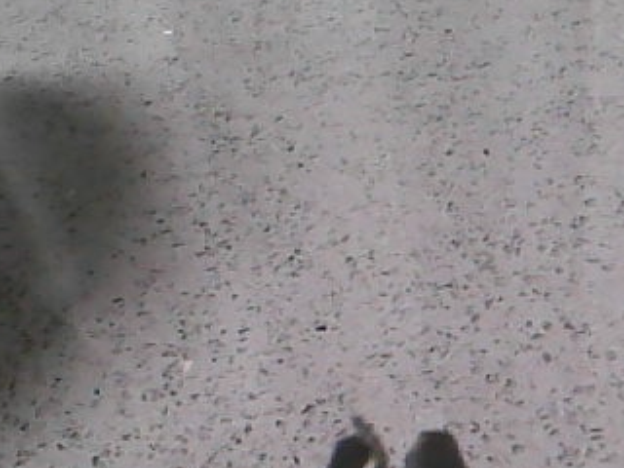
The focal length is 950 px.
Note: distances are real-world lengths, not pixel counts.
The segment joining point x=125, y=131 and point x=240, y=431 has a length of 146 mm.
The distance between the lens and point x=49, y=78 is 377 mm.
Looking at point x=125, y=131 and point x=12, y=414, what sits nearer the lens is point x=12, y=414.
